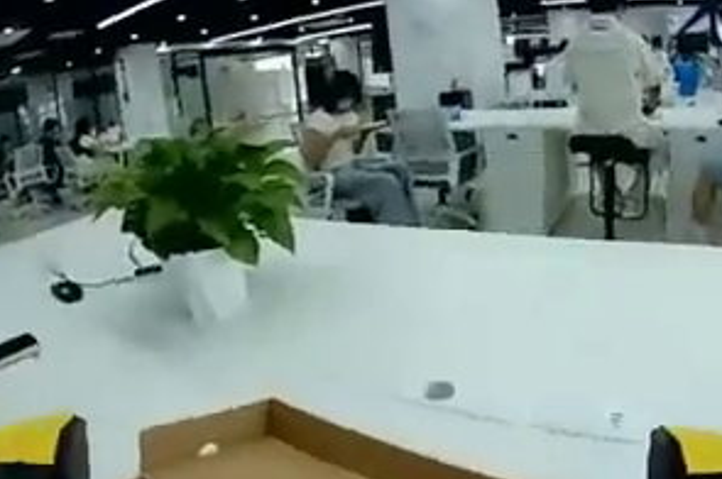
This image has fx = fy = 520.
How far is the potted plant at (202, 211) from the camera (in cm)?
84.4
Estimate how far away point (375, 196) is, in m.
3.122
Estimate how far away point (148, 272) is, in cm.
110.8
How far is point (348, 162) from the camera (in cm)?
337.7
